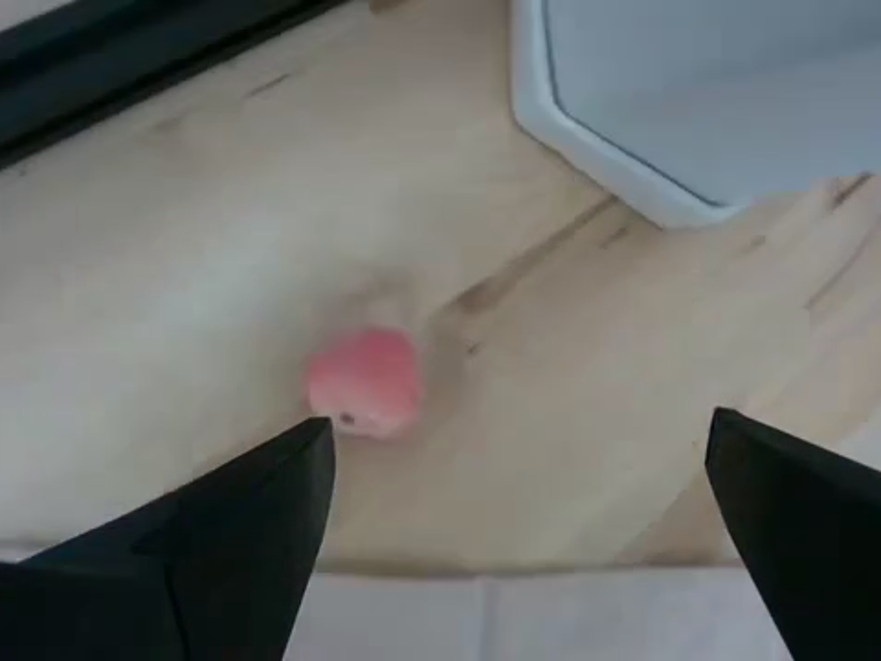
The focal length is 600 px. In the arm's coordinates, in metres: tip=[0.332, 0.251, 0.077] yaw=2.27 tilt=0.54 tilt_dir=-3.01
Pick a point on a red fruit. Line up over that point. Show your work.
Red fruit: pixel (366, 388)
Where the gripper would land: (418, 421)
Gap right in the picture ≈ -0.020 m
Gap up in the picture ≈ 0.010 m
Picture right, in the arm's axes = (cos(yaw), sin(yaw)) = (cos(2.27), sin(2.27)) = (-0.644, 0.765)
Picture up, in the arm's axes = (-sin(yaw), cos(yaw)) = (-0.765, -0.644)
Move = gap right × picture right + gap up × picture up = -0.020 × (-0.644, 0.765) + 0.010 × (-0.765, -0.644) = (0.005, -0.022) m
New position = tip + move = (0.332, 0.251) + (0.005, -0.022) = (0.337, 0.229) m
Length of the move = √(0.005² + (-0.022)²) = 0.023 m
Lined up before moving (within 0.02 m)? 0.023 ≥ 0.02, so no
